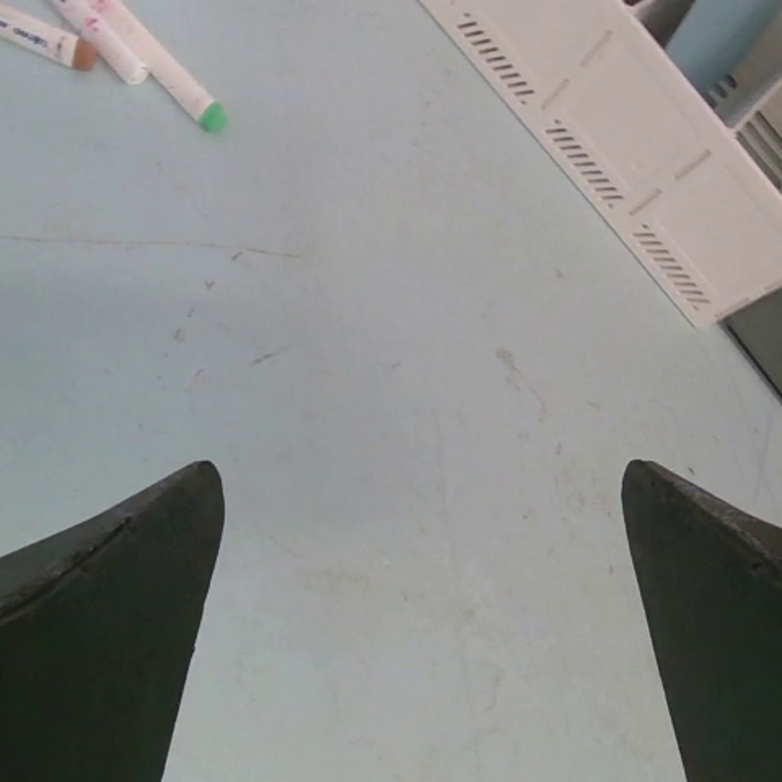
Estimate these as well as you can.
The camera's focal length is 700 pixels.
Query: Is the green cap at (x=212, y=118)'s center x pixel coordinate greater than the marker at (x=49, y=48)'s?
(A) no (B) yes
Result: (B) yes
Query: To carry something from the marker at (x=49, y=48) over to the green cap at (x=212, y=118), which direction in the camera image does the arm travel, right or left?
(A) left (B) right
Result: (B) right
